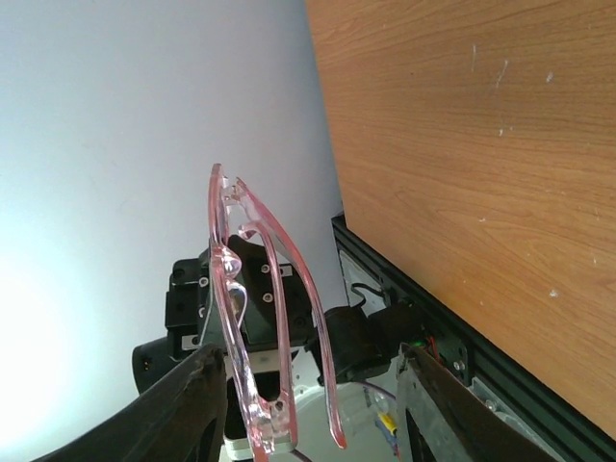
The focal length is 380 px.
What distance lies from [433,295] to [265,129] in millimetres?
390

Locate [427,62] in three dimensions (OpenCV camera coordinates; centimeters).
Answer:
(10.7, -14.9, 33.3)

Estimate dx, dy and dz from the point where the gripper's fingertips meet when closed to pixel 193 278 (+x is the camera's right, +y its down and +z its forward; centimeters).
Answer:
(-8.3, 0.3, 17.3)

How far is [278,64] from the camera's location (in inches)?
24.51

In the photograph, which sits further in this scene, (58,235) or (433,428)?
(58,235)

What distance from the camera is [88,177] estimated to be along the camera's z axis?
1.942 ft

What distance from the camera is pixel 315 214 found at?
738 mm

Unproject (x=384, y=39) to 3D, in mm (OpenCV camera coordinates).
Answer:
(79, -195, 386)

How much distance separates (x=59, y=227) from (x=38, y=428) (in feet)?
1.33

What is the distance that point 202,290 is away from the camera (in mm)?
251

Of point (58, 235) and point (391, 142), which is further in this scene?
point (58, 235)

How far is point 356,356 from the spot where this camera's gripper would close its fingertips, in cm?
36.4

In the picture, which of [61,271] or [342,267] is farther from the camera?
[342,267]

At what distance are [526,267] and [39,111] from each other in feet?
2.13

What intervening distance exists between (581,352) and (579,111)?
0.17 m

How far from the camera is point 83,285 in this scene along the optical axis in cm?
64.2

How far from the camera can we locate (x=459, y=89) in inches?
12.07

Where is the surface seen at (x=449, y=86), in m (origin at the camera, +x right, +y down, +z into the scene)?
(0.120, -0.121, 0.318)

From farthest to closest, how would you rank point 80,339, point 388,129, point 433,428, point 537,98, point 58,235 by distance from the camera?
1. point 80,339
2. point 58,235
3. point 388,129
4. point 537,98
5. point 433,428

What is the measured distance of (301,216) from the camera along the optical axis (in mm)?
731

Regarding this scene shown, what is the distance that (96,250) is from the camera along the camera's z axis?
632mm

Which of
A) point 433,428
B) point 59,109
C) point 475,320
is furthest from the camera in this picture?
point 59,109

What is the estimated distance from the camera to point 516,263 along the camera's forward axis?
30.8 centimetres

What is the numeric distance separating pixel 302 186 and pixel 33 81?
0.44 meters

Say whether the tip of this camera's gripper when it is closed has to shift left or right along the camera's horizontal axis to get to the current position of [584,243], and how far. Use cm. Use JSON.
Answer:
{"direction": "right", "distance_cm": 18.0}

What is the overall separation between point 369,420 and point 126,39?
2.923ft

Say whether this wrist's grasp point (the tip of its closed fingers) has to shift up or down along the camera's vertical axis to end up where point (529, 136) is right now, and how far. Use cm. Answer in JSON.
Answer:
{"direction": "up", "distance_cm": 9.7}
